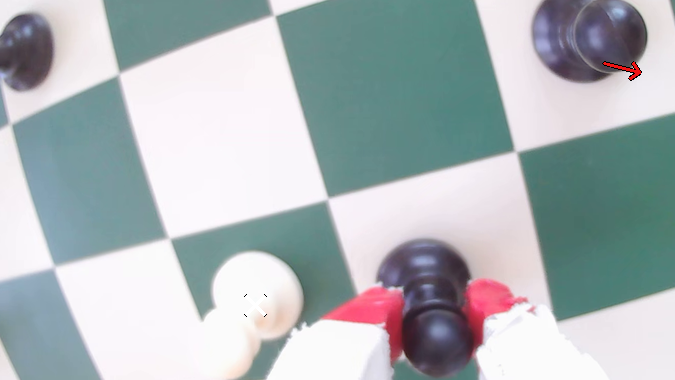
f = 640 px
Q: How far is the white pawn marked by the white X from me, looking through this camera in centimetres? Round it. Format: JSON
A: {"answer_cm": 12}
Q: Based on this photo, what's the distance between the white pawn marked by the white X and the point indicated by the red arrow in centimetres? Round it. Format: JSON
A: {"answer_cm": 8}
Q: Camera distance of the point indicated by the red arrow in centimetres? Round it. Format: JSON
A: {"answer_cm": 10}
